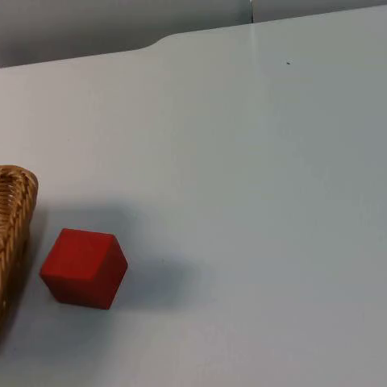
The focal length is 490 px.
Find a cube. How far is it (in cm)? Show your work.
Pixel: (83, 268)
Edge pixels: (43, 262), (124, 274)
Size in pixels = √((124 - 43)² + (274 - 262)²) = 82 px
Real size ≈ 6.8 cm
Depth = focal length · real size / size in pixels = 490 · 6.8 / 82 = 40.6 cm
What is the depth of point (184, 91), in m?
0.630
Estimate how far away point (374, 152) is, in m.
0.523
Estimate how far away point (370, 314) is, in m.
0.399
